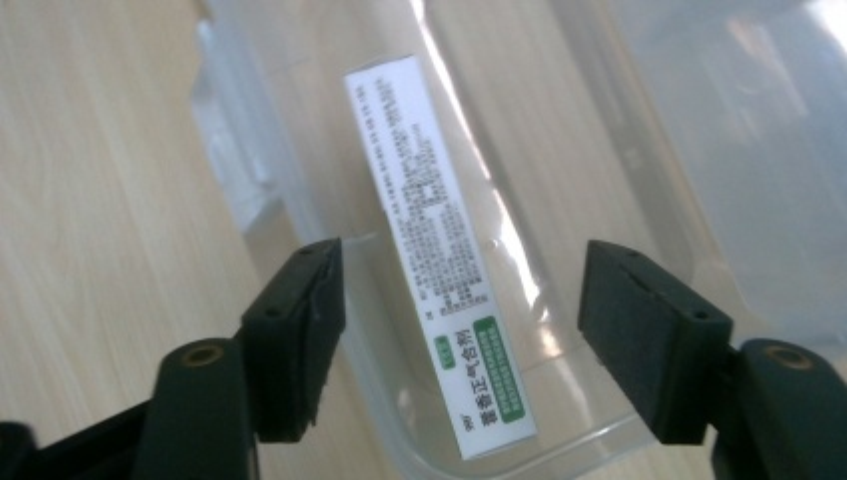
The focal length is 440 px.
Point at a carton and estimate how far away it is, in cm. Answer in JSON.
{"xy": [440, 261], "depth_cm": 15.1}
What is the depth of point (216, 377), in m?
0.06
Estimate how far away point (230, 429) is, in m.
0.05
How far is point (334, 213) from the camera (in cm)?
24.9
